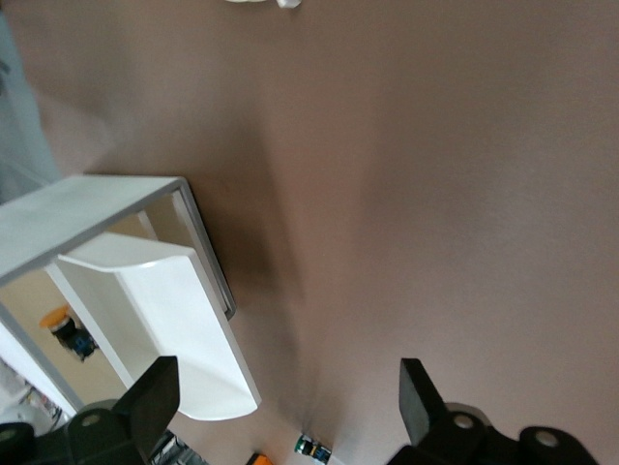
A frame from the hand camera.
Tell me how far into the scene the spot at (x=210, y=94) sits, measured from the camera. Roughly is fine.
Answer: about 472 mm
Tell me how far into the scene the spot at (x=361, y=220) sits, measured from the camera. Roughly is fine.
Answer: about 442 mm
Tell me how far into the scene the spot at (x=573, y=336) sits, measured from the camera. Roughly is fine.
Answer: about 371 mm
Tell me how far into the scene the spot at (x=322, y=194) sits, measured from the camera. Roughly is fine.
Answer: about 455 mm
Tell me how far into the scene the spot at (x=544, y=219) sits, measured from the camera. Roughly is fine.
Answer: about 330 mm
Tell me how far into the scene the spot at (x=401, y=403) sits, measured from the camera. Roughly is fine.
Answer: about 149 mm
What depth would a depth sensor at the camera report for the spot at (x=312, y=364)? Roughly is fine.
Answer: about 664 mm
